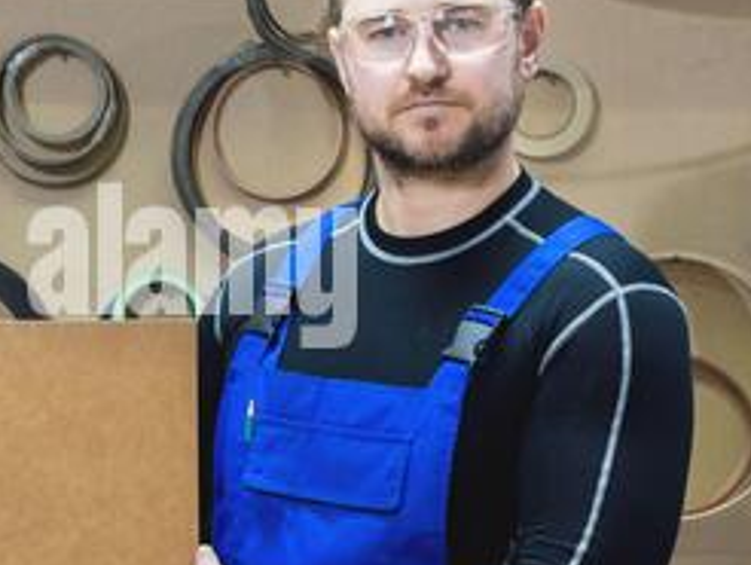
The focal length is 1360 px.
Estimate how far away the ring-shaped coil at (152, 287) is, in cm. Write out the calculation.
Endpoints: (99, 310), (195, 304)
Real size: about 14.8 cm
Apparent size = sqrt((195 - 99)^2 + (310 - 304)^2) = 96 px
Depth = focal length * real size / apparent size = 1360 * 14.8 / 96 = 209.7 cm
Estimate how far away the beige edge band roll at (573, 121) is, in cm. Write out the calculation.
Endpoints: (566, 62), (533, 163)
Real size: about 16.3 cm
Apparent size = sqrt((566 - 533)^2 + (163 - 62)^2) = 106 px
Depth = focal length * real size / apparent size = 1360 * 16.3 / 106 = 209.1 cm
